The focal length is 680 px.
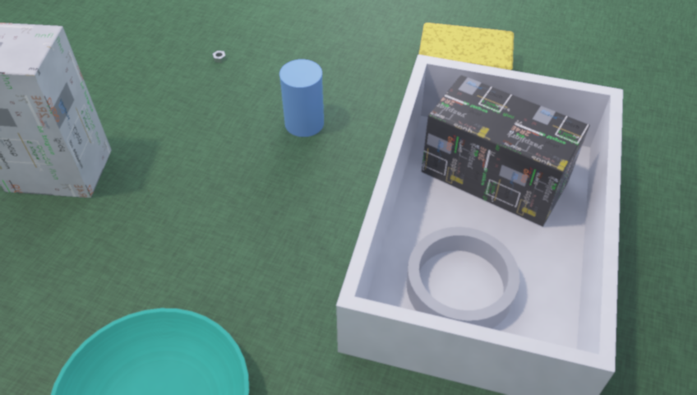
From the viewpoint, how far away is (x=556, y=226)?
0.641m

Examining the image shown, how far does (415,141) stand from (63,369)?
394mm

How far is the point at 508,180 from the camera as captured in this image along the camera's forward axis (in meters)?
0.623

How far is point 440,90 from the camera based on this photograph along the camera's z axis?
0.701 meters

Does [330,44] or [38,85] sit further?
[330,44]

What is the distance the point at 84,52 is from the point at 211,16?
15.9 centimetres

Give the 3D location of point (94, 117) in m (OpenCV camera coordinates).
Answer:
(-0.247, -0.078, 0.662)

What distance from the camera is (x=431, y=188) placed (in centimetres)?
67.0

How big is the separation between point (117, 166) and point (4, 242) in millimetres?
127

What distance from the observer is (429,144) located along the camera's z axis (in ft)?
2.128

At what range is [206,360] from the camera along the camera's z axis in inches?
21.56

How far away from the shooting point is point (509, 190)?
0.631 metres

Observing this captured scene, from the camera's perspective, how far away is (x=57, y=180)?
0.651 metres

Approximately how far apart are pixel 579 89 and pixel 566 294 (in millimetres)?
200

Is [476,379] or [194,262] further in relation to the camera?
[194,262]

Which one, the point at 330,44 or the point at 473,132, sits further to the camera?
the point at 330,44

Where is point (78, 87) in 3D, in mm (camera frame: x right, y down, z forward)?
(-248, -101, 625)

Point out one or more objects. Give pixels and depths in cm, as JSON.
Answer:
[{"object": "cylinder", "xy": [302, 97], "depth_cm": 67.7}, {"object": "box", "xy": [501, 148], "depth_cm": 60.0}]
